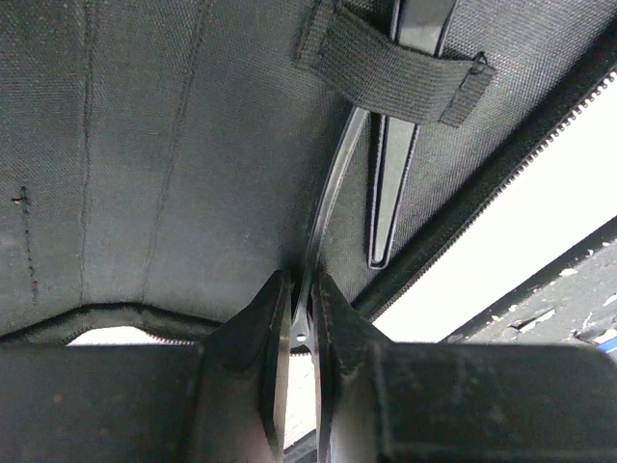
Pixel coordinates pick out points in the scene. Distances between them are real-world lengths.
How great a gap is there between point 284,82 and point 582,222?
4.35 inches

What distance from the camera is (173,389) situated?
0.109 feet

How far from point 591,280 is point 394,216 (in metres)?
0.088

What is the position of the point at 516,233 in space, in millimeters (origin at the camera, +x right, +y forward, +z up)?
(72, 143, -1)

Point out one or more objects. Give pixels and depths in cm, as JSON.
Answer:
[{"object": "strap", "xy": [390, 72], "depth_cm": 9.7}]

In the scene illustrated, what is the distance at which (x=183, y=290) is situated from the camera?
16.7 cm

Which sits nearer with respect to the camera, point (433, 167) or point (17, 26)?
point (17, 26)

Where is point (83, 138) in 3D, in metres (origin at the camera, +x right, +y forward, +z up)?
(-0.060, 0.110, 0.025)

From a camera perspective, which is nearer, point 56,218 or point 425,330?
point 56,218

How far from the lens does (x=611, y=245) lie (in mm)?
146

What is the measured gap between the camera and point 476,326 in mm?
187

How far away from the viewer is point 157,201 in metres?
0.132

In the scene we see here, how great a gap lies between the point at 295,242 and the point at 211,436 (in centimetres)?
10.3

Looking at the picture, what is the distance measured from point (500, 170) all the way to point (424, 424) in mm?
113

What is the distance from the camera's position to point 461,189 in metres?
0.134

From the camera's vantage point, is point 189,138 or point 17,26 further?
point 189,138

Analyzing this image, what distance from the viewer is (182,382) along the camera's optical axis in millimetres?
35

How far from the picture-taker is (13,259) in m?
0.134
